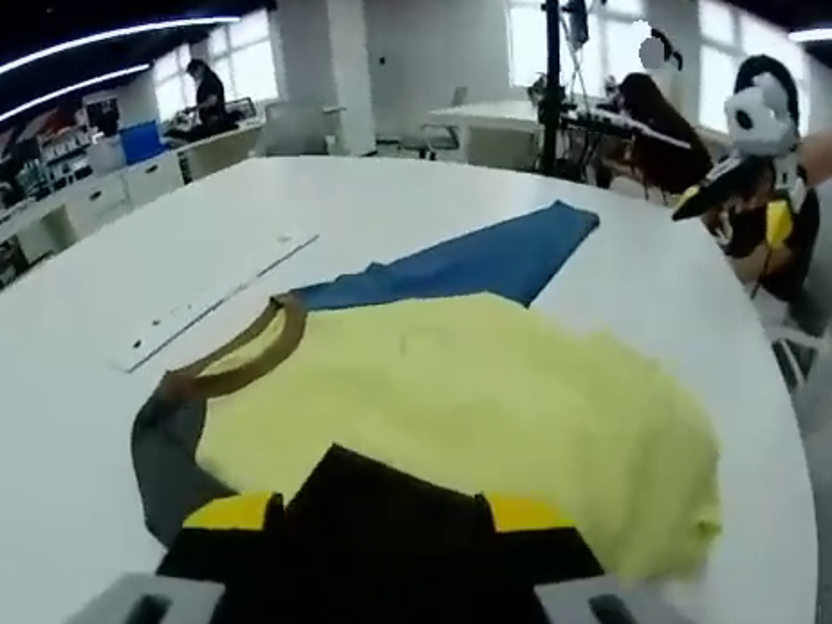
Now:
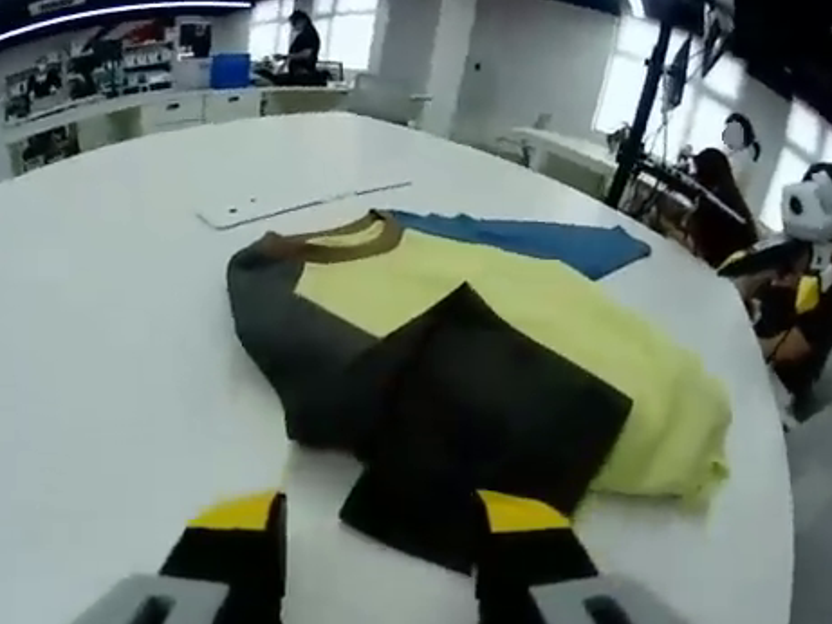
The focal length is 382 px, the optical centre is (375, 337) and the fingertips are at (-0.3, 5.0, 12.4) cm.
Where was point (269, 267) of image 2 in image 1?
[173, 417]
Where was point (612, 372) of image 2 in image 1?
[566, 452]
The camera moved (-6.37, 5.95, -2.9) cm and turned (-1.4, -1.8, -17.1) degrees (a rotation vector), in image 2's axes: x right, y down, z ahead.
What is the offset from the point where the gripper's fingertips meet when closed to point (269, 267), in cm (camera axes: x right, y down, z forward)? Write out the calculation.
In image 1: (173, 417)
Lens distortion: too large to triangulate
Depth ≈ 26.4 cm
Right of the camera ≈ -7.6 cm
Down from the camera ≈ -5.0 cm
Offset = (right, down, depth) - fingertips = (-7.6, -5.0, 26.4) - (-0.3, 5.0, 12.4) = (-7.3, -10.0, 14.0) cm
Is that point where the fingertips would close? no
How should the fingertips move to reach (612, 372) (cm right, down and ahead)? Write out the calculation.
In image 1: (566, 452)
Lens distortion: too large to triangulate
Depth ≈ 18.0 cm
Right of the camera ≈ 13.0 cm
Down from the camera ≈ 1.9 cm
Offset = (right, down, depth) - fingertips = (13.0, 1.9, 18.0) - (-0.3, 5.0, 12.4) = (13.3, -3.1, 5.6) cm
Is that point where the fingertips would close? no
